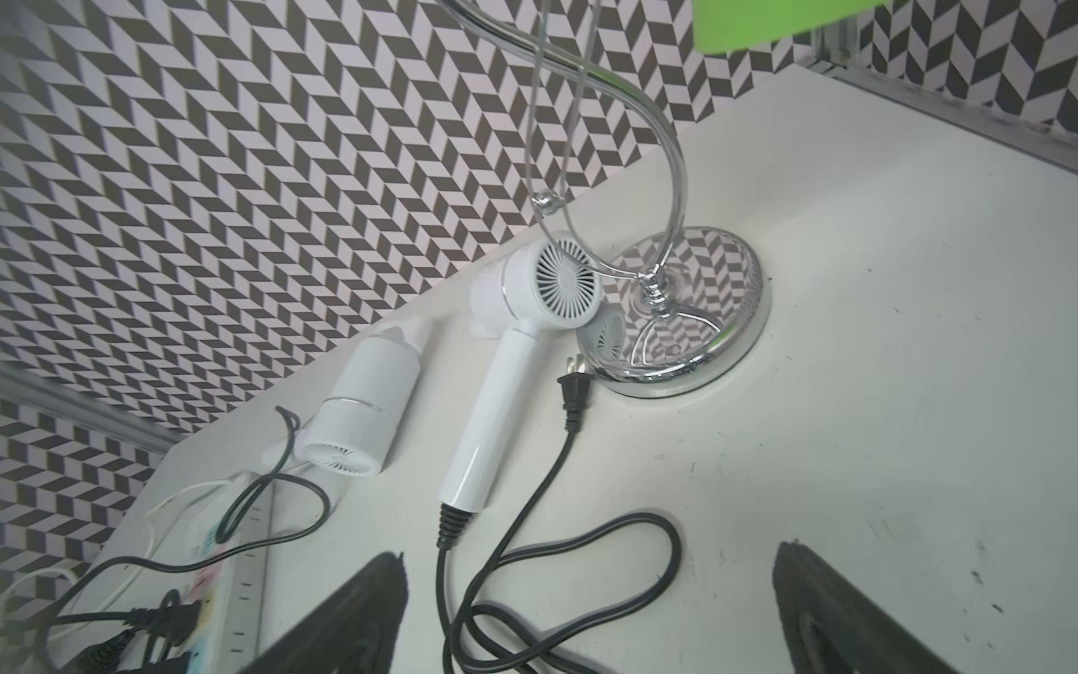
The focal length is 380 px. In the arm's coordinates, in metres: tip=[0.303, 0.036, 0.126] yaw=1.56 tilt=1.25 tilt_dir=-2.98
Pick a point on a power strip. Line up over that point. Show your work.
Power strip: at (222, 644)
Spot straight below the gripper: (686, 636)
Error right in the picture ≈ -0.334 m
Error up in the picture ≈ 0.008 m (as if seen from straight overhead; perspective puts the point's pixel below the landing spot)
Picture right, in the arm's axes = (cos(yaw), sin(yaw)) = (cos(1.56), sin(1.56)) = (0.011, 1.000)
Picture up, in the arm's axes = (-sin(yaw), cos(yaw)) = (-1.000, 0.011)
Move = error right * picture right + error up * picture up = -0.334 * (0.011, 1.000) + 0.008 * (-1.000, 0.011) = (-0.012, -0.334) m
Goal = tip + move = (0.303, 0.036) + (-0.012, -0.334) = (0.291, -0.298) m
Length of the move = sqrt((-0.012)^2 + (-0.334)^2) = 0.334 m
Lined up to begin with (within 0.02 m)? 0.334 >= 0.02, so no
